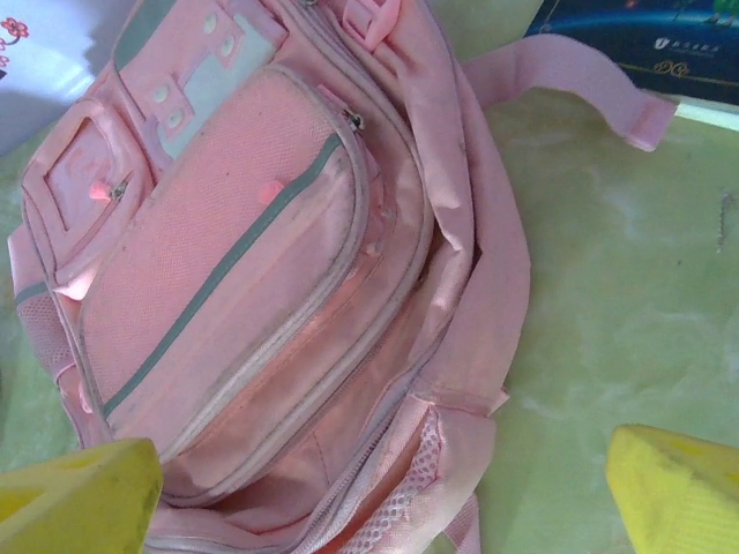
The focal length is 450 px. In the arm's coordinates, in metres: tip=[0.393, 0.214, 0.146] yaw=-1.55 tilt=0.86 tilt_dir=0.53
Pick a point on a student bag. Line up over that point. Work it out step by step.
Student bag: at (232, 254)
Where the gripper would land: (526, 428)
Gap right in the image: about -0.120 m
Gap up in the image: about 0.087 m
Image right, in the arm's axes = (cos(yaw), sin(yaw)) = (cos(-1.55), sin(-1.55)) = (0.021, -1.000)
Image up, in the arm's axes = (-sin(yaw), cos(yaw)) = (1.000, 0.021)
Move = gap right * image right + gap up * image up = -0.120 * (0.021, -1.000) + 0.087 * (1.000, 0.021) = (0.084, 0.122) m
Goal = tip + move = (0.393, 0.214) + (0.084, 0.122) = (0.477, 0.336) m
Length of the move = sqrt(0.084^2 + 0.122^2) = 0.148 m
Lined up to begin with (within 0.02 m)? 0.148 >= 0.02, so no
